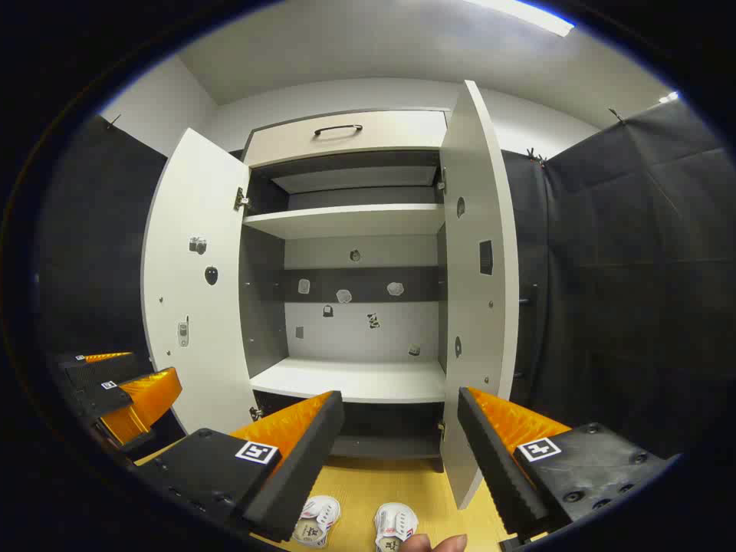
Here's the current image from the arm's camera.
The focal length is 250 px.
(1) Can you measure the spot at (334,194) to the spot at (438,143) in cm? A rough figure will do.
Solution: roughly 41 cm
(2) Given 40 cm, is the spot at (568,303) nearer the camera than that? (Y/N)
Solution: N
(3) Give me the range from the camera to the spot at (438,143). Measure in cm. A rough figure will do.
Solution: roughly 47 cm
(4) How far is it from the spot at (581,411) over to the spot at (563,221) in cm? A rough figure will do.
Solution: roughly 98 cm
